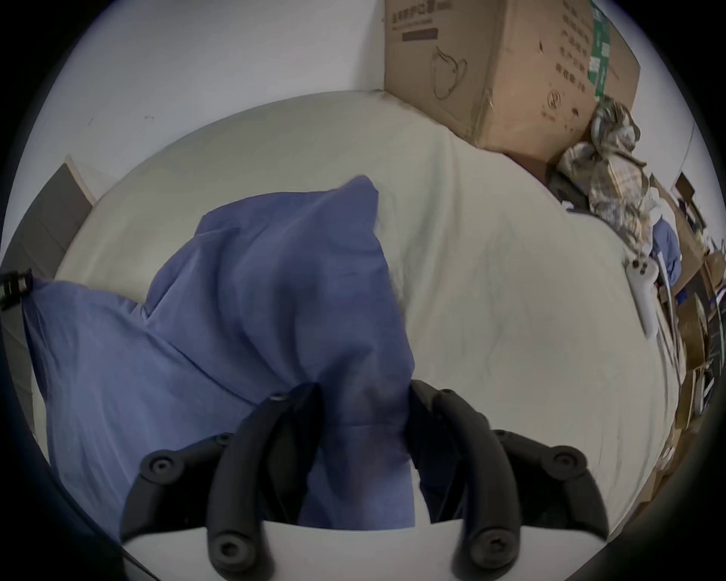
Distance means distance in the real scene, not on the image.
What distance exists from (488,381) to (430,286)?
0.214 ft

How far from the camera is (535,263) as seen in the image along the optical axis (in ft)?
0.451

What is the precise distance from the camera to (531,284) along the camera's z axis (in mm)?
128

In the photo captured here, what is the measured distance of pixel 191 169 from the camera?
0.228 metres

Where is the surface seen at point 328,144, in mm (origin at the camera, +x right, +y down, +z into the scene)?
(-43, -183, 225)

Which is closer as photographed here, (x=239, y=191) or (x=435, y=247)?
(x=435, y=247)

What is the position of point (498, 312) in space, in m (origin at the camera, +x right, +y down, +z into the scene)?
(0.085, 0.014, 0.118)

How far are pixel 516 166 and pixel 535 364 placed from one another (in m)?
0.284

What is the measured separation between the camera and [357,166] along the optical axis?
7.64 inches

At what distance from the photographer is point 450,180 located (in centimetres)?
18.6

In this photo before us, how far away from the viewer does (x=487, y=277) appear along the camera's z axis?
0.428ft

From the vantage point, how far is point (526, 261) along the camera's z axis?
0.453 ft

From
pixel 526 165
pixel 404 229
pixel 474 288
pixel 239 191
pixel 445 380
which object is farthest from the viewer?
pixel 526 165

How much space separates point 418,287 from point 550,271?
12.5cm

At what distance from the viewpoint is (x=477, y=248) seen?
142 mm

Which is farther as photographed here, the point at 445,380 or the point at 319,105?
the point at 319,105

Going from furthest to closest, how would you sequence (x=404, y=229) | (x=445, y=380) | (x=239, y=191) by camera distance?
(x=239, y=191) → (x=404, y=229) → (x=445, y=380)

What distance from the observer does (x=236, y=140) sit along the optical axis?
0.879 feet

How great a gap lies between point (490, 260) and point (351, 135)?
237mm

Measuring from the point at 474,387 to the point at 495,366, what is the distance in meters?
0.018

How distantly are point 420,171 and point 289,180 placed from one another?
131mm

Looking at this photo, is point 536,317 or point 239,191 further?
point 239,191

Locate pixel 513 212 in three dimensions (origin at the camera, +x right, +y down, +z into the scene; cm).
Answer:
(14.7, -7.7, 16.8)
